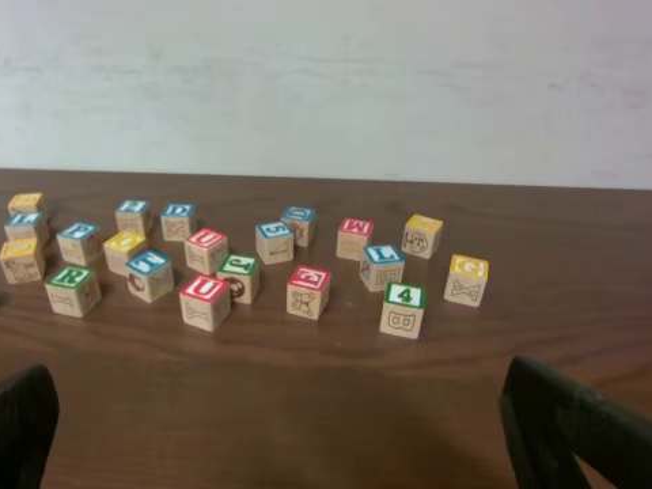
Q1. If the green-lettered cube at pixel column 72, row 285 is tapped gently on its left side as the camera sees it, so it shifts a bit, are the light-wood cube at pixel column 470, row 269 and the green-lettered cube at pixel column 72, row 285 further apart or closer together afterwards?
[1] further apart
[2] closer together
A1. [2] closer together

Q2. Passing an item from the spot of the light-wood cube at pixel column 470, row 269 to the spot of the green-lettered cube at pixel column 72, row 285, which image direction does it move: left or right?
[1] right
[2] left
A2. [2] left

